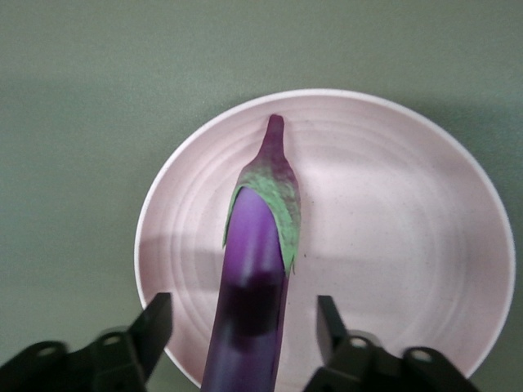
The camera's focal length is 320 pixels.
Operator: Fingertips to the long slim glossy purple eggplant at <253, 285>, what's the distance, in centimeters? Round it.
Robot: About 2 cm
